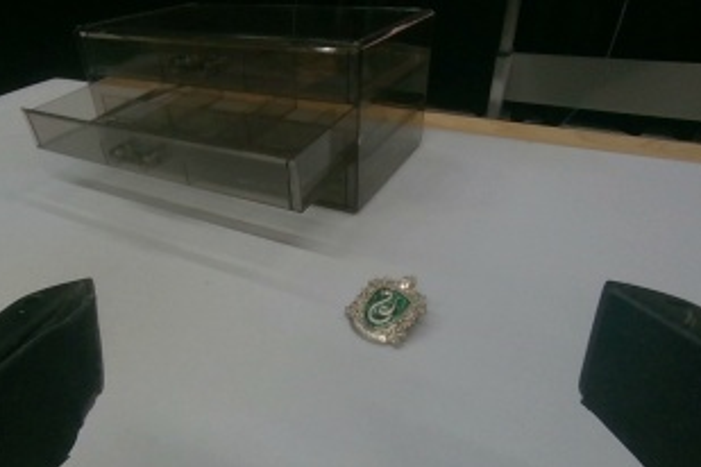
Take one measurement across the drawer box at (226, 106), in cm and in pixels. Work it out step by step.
Physical size ≈ 28.5 cm
Edge pixels: (44, 102), (423, 111)
Size in pixels = √((423 - 44)² + (111 - 102)²) = 379 px
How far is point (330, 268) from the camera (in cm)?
28.0
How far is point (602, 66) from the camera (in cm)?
150.6
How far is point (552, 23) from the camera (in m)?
1.509
